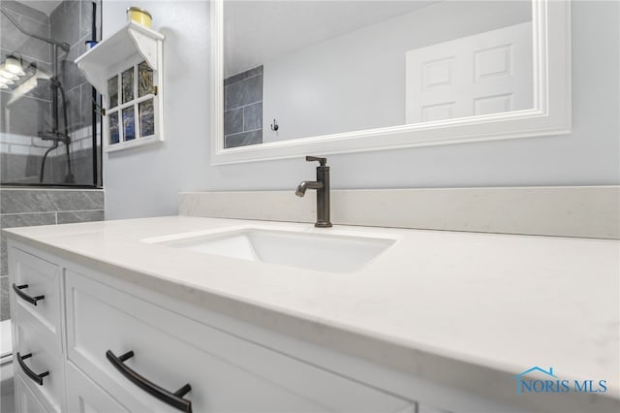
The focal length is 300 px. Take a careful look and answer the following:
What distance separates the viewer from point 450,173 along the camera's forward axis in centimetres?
76

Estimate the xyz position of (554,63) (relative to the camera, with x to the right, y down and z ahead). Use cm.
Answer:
(53, -31, 64)

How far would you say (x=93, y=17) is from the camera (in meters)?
1.84

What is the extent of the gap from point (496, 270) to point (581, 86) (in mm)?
533

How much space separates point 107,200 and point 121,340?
1645 mm

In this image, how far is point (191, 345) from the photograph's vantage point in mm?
379

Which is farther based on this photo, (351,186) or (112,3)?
(112,3)

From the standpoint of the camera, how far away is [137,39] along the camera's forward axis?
131 centimetres

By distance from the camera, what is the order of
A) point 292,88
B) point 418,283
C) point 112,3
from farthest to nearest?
1. point 112,3
2. point 292,88
3. point 418,283

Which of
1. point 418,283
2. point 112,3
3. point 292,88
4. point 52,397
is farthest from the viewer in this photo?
point 112,3

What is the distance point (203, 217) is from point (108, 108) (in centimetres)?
105

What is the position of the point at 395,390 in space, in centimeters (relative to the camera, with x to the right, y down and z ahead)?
(7, 15, 24)

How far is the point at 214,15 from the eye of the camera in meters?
1.21

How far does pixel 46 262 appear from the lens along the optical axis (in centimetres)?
67

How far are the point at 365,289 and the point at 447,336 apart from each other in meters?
0.11

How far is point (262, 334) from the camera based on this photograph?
0.31 meters

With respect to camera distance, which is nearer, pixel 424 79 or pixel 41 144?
pixel 424 79

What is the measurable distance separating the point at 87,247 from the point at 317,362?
21.0 inches

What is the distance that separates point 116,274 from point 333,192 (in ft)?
2.02

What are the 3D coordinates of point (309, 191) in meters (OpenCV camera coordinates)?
(0.00, -0.05, 0.95)

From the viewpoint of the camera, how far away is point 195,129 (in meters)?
1.30

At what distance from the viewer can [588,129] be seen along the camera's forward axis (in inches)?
24.3

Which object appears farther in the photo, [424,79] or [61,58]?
[61,58]
